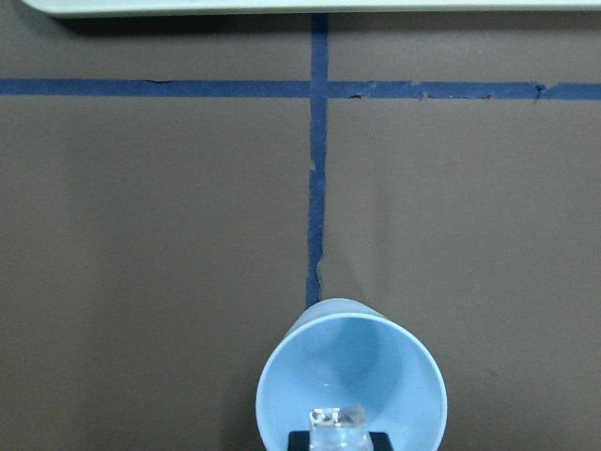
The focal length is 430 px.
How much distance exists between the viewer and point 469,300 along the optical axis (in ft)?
0.831

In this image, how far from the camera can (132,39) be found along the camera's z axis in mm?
256

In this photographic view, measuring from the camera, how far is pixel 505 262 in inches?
9.92

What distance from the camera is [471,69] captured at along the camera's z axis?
0.249 metres

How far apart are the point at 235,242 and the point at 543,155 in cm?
18.5

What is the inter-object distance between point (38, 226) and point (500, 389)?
292 mm

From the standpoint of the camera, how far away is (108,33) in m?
0.257

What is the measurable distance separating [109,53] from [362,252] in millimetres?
190

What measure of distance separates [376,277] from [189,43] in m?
0.176

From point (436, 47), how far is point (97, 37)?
0.199 metres

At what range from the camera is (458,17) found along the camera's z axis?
249 mm

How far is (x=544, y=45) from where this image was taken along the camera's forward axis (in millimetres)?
247

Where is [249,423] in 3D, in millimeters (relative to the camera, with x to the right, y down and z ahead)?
(-31, 120, 261)

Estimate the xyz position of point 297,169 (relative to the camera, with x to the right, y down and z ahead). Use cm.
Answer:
(-0.3, -3.2, 25.5)

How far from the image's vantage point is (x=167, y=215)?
0.259m

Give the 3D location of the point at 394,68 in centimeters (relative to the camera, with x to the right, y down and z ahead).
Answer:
(5.4, -9.0, 25.1)

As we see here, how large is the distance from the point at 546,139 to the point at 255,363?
213 mm

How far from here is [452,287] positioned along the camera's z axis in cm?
25.4
